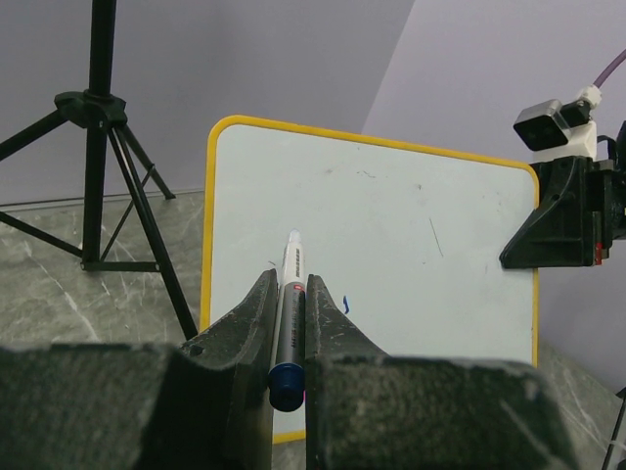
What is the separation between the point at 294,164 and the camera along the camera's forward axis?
0.255m

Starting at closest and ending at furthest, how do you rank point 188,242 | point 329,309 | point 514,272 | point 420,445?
point 420,445 → point 329,309 → point 514,272 → point 188,242

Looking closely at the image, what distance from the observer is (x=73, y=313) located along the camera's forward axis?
43.0cm

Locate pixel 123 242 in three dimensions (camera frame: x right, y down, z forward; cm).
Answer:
(-27.2, 0.7, 55.1)

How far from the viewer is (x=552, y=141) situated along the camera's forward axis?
1.245 feet

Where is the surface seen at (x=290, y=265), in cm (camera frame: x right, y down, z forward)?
(-0.9, 1.2, 16.2)

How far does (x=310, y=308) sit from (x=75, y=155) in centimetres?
61.7

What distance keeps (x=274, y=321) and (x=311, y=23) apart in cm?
71.1

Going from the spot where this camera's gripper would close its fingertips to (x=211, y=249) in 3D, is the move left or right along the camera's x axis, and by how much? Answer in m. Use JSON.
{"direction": "left", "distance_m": 0.055}

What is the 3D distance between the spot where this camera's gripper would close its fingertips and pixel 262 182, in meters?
0.113

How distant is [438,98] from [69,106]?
2.225 feet

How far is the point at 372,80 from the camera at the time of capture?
0.860 meters

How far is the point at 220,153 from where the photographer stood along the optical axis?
0.770 feet

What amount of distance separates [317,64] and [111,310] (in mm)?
576

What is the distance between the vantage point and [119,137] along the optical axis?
0.373 metres

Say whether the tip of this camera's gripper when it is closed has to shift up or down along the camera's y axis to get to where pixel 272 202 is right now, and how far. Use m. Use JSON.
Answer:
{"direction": "up", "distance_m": 0.040}

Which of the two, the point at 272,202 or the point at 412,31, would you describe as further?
the point at 412,31

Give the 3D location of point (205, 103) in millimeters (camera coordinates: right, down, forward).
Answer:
(-182, -231, 658)

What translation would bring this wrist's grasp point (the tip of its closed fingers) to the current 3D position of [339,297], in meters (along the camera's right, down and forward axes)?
(0.025, 0.024, 0.117)

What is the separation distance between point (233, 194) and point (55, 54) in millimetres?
429

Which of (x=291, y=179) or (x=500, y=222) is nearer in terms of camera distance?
(x=291, y=179)

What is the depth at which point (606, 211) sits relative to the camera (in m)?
0.336

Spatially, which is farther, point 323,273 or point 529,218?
point 529,218

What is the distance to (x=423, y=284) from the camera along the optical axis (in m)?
0.296

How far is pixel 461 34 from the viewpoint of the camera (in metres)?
0.736

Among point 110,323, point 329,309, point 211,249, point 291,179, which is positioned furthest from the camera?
point 110,323

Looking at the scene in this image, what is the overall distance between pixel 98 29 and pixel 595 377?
0.885 metres
